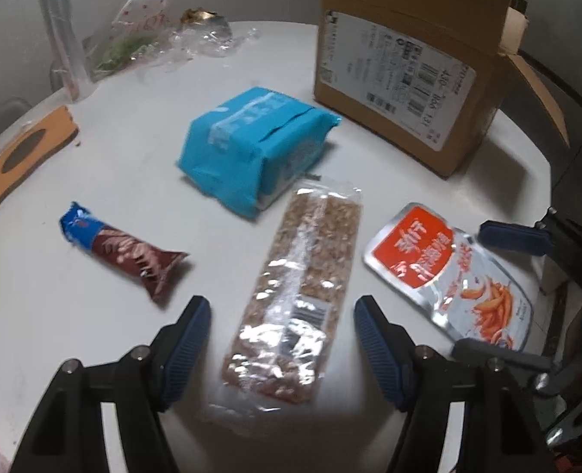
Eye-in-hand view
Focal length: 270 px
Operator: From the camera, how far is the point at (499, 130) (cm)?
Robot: Maybe 25.6 centimeters.
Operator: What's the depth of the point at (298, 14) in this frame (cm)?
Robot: Somewhere near 108.5 centimeters.
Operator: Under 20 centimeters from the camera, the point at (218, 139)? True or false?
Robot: true
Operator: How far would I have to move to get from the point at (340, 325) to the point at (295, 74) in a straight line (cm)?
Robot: The distance is about 30.1 centimeters.
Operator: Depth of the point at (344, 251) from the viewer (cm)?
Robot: About 13.9 centimeters.
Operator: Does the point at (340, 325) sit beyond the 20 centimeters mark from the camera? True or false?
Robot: false
